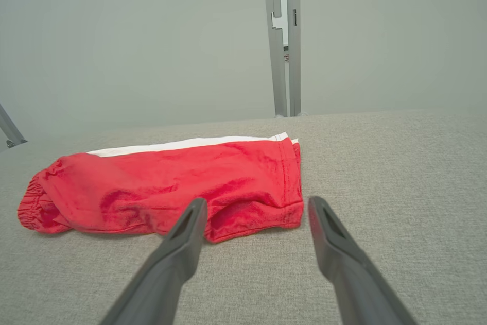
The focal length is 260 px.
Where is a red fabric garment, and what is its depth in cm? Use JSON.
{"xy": [123, 193], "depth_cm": 25.3}
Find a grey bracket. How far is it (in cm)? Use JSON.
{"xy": [281, 107], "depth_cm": 76.4}
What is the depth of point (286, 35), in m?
0.647
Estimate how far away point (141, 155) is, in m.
0.339
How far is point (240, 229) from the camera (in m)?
0.236
